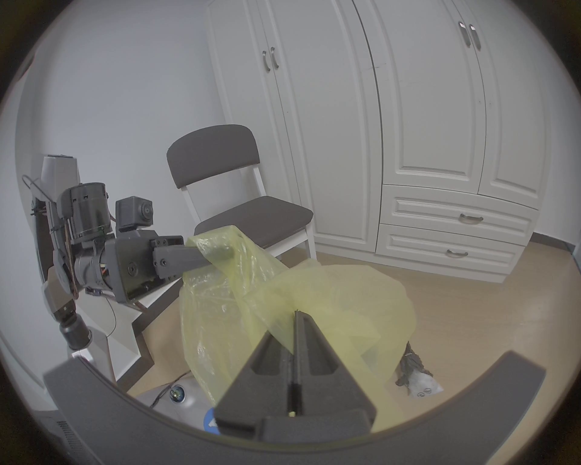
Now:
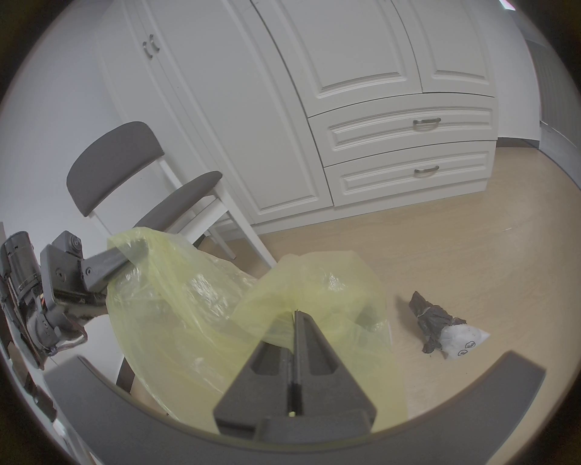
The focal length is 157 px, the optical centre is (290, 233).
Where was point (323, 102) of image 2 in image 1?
[399, 177]
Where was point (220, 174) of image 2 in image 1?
[311, 214]
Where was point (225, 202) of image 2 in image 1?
[308, 233]
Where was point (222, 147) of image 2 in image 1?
[307, 176]
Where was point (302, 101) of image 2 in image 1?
[383, 170]
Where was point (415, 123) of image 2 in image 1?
[461, 215]
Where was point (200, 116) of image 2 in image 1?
[299, 145]
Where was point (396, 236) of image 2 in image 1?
[412, 295]
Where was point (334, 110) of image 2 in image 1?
[404, 186]
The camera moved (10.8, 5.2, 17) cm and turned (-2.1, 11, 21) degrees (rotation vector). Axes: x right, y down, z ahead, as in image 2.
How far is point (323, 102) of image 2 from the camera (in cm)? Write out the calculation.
In image 1: (399, 177)
Lens distortion: too large to triangulate
Estimated depth ~ 39.4 cm
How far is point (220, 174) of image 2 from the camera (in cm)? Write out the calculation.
In image 1: (311, 214)
Lens distortion: too large to triangulate
Estimated depth ~ 31.9 cm
